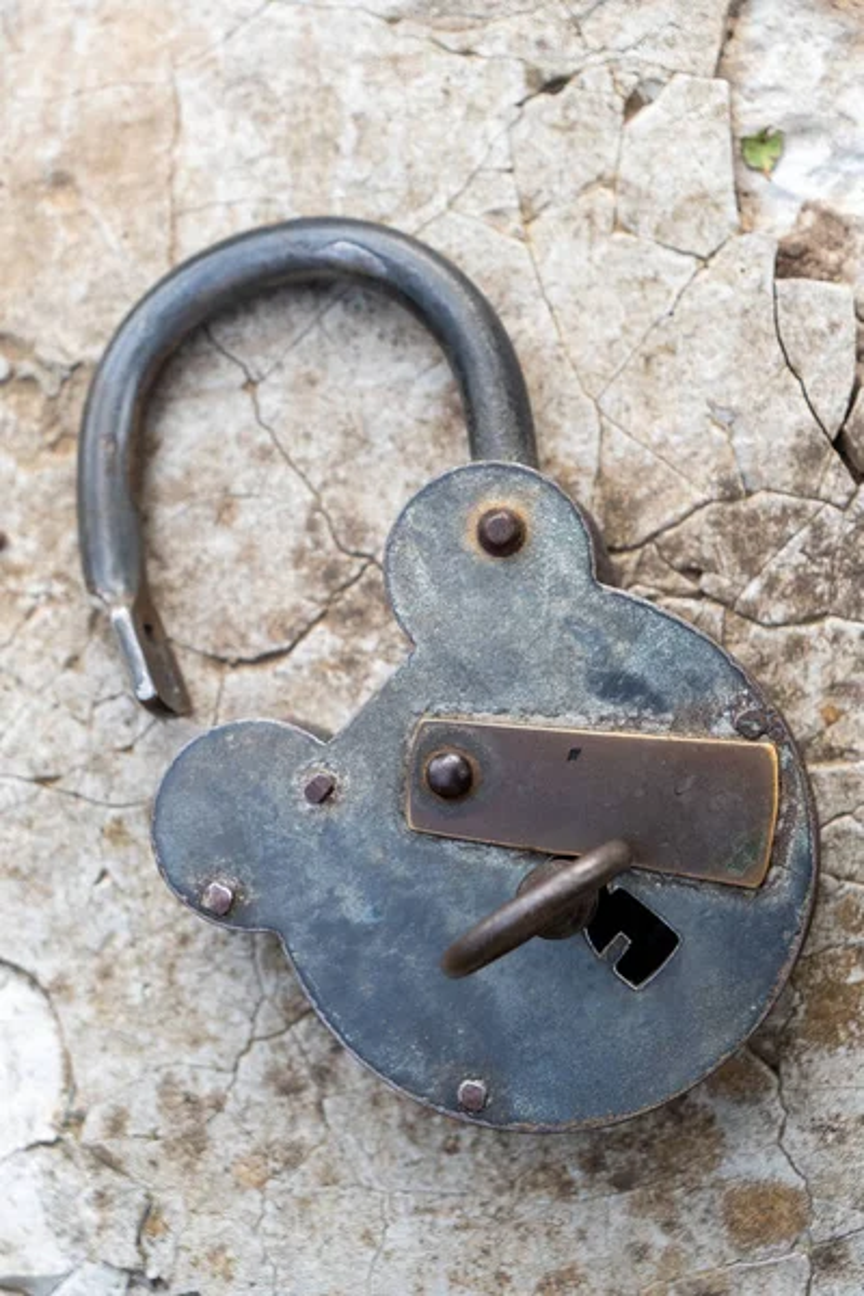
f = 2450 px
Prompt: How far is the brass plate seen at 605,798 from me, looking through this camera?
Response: approx. 37.0 cm

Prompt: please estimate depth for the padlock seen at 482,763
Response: approx. 37.5 cm

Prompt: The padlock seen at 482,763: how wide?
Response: approx. 8.8 cm

